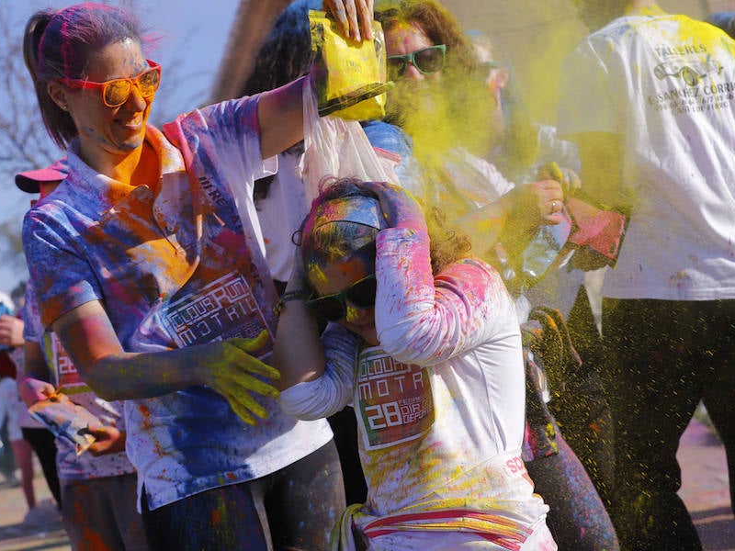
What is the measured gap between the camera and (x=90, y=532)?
305cm

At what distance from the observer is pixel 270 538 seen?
2191mm

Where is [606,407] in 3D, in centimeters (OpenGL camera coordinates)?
(73, -40, -286)

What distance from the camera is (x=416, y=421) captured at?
1.94 metres

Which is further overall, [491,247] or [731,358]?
[731,358]

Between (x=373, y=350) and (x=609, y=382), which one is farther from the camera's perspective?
(x=609, y=382)

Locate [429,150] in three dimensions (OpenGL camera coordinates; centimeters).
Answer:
(19, 38, -280)

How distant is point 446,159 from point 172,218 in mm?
976

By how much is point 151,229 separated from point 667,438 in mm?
1757

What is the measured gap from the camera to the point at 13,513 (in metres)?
7.92

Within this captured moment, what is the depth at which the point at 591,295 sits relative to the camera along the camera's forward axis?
5878mm

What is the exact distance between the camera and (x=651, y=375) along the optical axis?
117 inches

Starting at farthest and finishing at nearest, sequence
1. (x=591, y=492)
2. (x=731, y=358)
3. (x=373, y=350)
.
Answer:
(x=731, y=358) > (x=591, y=492) > (x=373, y=350)

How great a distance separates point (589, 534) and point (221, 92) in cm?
560

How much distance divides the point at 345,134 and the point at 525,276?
69 cm

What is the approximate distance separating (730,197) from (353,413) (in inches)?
54.0

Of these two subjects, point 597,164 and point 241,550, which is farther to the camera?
point 597,164

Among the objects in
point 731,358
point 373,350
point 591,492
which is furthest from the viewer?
point 731,358

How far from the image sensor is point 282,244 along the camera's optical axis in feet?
9.33

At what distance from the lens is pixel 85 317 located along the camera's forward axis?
206cm

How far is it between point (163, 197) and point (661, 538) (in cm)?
186

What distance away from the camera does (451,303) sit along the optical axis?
6.18ft

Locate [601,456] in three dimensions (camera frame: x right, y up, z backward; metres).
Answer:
(0.72, -0.56, -2.88)
